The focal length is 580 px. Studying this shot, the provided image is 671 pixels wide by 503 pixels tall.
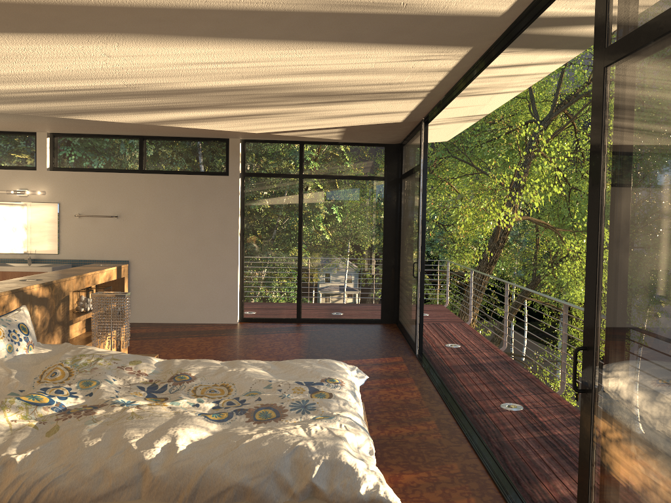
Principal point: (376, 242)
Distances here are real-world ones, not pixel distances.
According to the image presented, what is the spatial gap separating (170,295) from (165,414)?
18.6 ft

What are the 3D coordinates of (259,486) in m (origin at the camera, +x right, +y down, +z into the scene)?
(-0.40, 0.84, 1.98)

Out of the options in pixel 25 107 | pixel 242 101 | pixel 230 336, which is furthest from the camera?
pixel 230 336

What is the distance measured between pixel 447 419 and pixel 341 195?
14.1 feet

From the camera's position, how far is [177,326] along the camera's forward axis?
7.50 m

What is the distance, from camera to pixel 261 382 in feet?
9.63

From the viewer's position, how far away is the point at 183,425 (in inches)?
89.5

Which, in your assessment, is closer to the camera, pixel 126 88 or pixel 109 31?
pixel 109 31

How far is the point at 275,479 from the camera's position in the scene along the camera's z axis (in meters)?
2.01

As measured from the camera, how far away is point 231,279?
306 inches

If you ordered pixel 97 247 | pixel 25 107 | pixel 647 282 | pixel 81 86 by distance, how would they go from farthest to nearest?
pixel 97 247
pixel 25 107
pixel 81 86
pixel 647 282

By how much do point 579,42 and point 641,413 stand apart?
271 centimetres

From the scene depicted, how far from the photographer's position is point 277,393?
110 inches

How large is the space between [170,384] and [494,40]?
2.56 meters

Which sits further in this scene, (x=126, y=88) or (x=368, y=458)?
(x=126, y=88)

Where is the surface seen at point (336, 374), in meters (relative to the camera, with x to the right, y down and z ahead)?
(-0.22, 0.72, 3.17)

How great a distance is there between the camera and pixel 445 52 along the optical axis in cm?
345

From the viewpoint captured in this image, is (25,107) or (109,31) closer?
(109,31)

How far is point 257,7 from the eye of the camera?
2341mm

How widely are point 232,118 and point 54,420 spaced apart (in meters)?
2.84

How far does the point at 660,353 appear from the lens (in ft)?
5.37

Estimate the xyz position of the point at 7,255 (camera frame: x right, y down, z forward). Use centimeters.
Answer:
(-479, 16, 753)

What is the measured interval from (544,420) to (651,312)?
2784 mm
